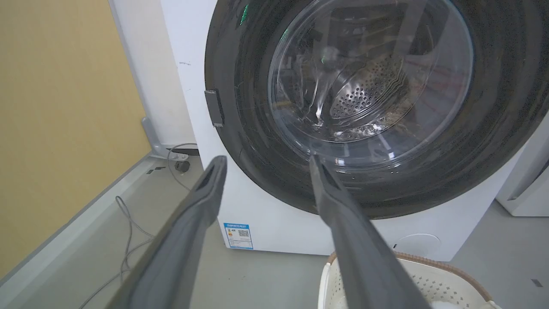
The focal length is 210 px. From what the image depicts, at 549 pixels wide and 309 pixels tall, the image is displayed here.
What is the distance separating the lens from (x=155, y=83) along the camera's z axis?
0.927 meters

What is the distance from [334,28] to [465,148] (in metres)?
0.279

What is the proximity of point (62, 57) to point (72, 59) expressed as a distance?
0.097 feet

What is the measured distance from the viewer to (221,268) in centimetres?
59.0

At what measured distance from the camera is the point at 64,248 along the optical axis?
0.678 meters

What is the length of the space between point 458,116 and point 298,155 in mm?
269

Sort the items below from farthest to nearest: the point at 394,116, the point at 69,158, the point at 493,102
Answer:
1. the point at 69,158
2. the point at 394,116
3. the point at 493,102

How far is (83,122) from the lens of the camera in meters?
0.717

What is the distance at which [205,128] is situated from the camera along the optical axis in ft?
1.309

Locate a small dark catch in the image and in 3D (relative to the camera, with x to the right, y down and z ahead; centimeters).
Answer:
[213, 107], at (-9.4, -6.7, 33.5)

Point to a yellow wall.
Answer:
[55, 129]

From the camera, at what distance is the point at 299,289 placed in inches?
20.54

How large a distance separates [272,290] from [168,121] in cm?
87.3

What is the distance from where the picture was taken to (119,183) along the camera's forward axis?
0.899 m

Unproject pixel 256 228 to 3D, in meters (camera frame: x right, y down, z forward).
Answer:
(-0.041, 0.205, 0.538)

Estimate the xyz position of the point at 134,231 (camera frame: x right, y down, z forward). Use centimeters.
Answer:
(-49.2, 29.3, 73.0)

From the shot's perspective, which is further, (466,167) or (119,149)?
(119,149)

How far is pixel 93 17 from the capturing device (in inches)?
27.80

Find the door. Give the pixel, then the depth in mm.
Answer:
(240, 142), 375 mm

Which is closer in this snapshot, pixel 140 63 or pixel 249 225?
pixel 249 225
